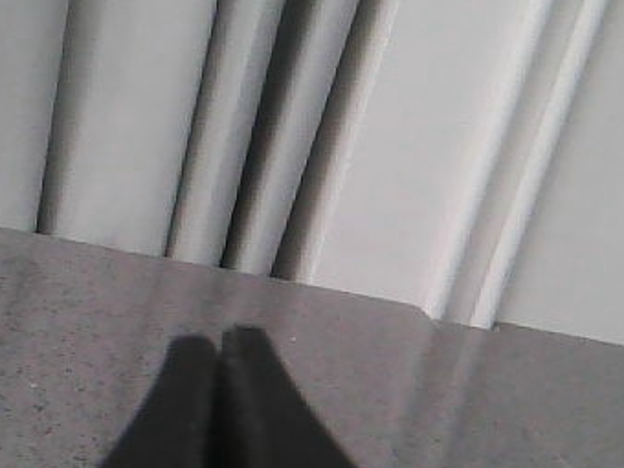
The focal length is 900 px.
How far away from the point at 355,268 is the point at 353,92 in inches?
6.30

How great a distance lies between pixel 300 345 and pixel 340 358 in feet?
0.101

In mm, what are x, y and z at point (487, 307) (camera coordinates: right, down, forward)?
(157, 65, 845)

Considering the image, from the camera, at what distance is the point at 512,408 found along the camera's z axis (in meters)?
0.690

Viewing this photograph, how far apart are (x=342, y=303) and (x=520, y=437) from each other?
0.656 ft

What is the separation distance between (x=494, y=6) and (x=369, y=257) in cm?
24.3

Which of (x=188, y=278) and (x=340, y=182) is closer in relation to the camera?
(x=188, y=278)

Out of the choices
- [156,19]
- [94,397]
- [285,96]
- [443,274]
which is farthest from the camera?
[443,274]

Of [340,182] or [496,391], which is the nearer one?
[496,391]

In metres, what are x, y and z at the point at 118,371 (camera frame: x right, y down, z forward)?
(-0.118, 0.084, 0.551)

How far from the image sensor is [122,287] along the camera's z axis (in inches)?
26.60

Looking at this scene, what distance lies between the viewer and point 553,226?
0.855 m

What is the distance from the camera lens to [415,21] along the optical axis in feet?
2.471

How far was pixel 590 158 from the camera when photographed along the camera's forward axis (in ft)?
2.762

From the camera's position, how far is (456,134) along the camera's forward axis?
2.619ft

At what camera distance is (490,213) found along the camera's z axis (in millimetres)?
823

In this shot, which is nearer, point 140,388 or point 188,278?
point 140,388

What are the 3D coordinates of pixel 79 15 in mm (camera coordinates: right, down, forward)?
(-186, -175, 698)

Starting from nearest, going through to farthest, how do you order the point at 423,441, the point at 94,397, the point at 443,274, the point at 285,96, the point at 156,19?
the point at 94,397 → the point at 423,441 → the point at 156,19 → the point at 285,96 → the point at 443,274

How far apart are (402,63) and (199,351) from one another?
0.681m

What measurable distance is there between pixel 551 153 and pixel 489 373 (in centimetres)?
20.9

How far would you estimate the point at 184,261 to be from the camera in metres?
0.770

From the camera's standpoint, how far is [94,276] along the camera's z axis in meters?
0.678
